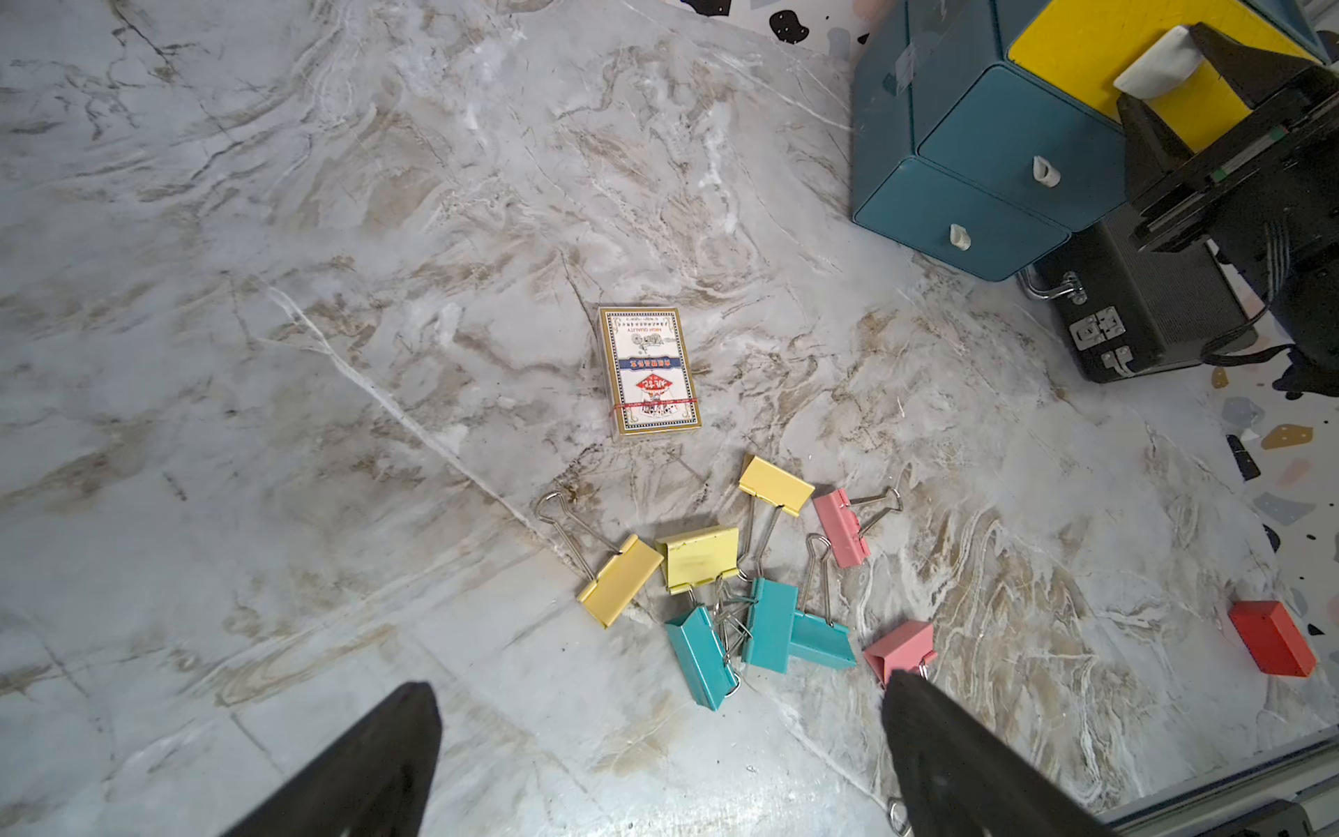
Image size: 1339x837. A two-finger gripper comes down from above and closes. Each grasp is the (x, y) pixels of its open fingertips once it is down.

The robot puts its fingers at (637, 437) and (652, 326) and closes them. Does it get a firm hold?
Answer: No

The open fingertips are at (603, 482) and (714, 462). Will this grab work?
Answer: No

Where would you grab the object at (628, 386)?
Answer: [[589, 379], [696, 373]]

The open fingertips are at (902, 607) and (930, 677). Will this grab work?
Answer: Yes

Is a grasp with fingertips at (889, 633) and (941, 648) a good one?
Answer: No

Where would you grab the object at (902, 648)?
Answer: [[884, 622], [913, 684]]

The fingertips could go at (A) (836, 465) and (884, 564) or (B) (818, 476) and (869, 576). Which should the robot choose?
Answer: B

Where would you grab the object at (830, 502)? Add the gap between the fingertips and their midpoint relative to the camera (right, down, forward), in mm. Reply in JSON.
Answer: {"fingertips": [[818, 538], [869, 514]], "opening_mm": 51, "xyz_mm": [137, 63, 351]}

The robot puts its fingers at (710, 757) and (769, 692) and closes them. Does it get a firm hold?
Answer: No

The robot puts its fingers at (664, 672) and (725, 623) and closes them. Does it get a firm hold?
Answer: Yes

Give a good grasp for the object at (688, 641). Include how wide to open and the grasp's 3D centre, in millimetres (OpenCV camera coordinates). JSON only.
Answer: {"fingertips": [[661, 596], [733, 711]], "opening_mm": 78, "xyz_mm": [22, 126, 290]}

